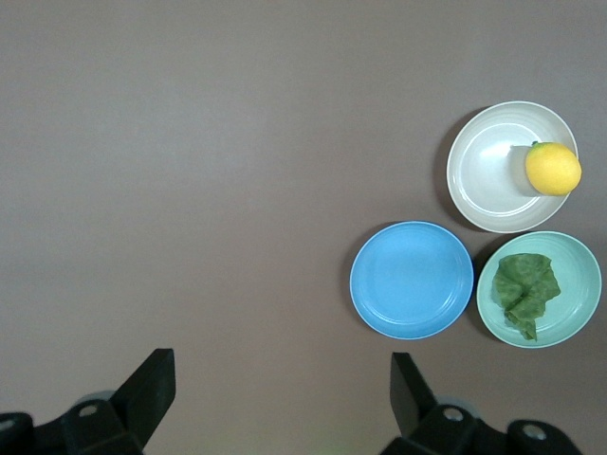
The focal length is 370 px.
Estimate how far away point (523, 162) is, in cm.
56.6
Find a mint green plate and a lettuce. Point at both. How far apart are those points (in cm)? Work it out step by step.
Mint green plate: pixel (570, 310), depth ≈ 60.5 cm
Lettuce: pixel (525, 283), depth ≈ 59.3 cm
Offset in the image plane ≈ 9.4 cm
Depth offset = 60.5 - 59.3 = 1.2 cm
Distance = sqrt(offset in the image plane^2 + depth offset^2) = sqrt(9.4^2 + 1.2^2) = 9.5 cm
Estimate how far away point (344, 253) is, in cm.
60.6
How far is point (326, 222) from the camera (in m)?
0.598
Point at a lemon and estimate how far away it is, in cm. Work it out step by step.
Position in the image: (553, 168)
Edge pixels: (553, 142), (553, 194)
Span in the image = 194 - 142 = 52 px
True span ≈ 7.5 cm
Distance = focal length * true span / span in the image = 370 * 7.5 / 52 = 53.4 cm
